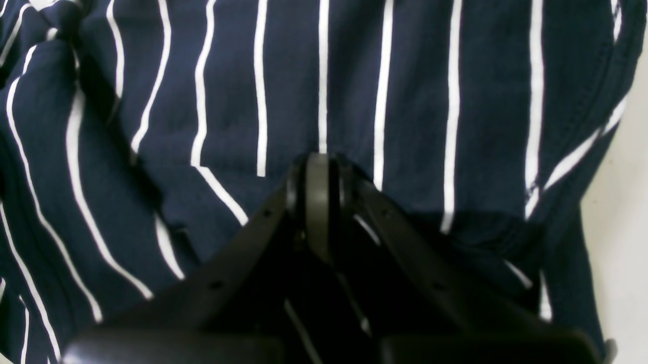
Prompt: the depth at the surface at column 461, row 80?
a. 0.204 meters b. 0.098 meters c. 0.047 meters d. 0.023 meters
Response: b. 0.098 meters

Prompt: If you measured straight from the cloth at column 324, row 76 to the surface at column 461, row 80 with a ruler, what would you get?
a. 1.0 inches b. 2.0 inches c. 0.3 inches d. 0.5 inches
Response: b. 2.0 inches

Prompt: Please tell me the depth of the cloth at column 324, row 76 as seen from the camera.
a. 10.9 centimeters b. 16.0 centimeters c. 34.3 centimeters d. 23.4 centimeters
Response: a. 10.9 centimeters

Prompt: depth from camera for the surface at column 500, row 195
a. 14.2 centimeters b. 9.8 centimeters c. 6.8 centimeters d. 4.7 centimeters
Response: b. 9.8 centimeters

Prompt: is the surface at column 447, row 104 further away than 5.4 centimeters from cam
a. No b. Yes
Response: b. Yes

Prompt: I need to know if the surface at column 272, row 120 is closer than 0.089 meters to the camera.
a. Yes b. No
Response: b. No

